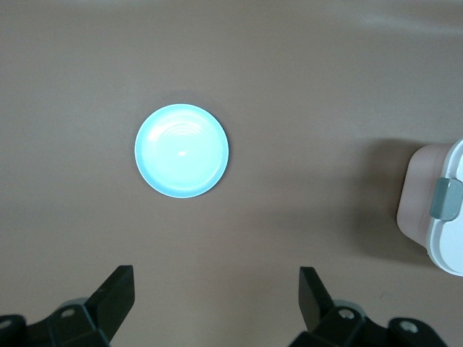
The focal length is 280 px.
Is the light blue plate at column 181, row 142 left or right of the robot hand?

Left.

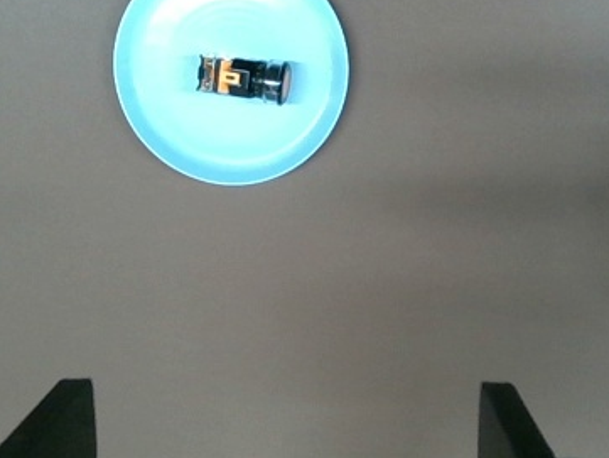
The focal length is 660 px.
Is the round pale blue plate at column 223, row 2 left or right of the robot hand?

Left.

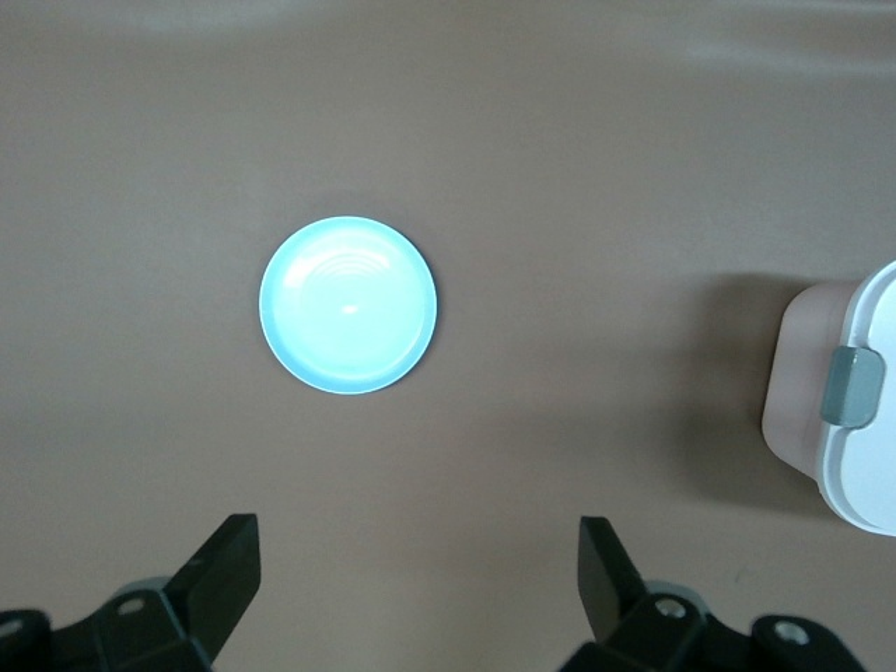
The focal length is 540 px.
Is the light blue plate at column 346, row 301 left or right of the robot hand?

Left.

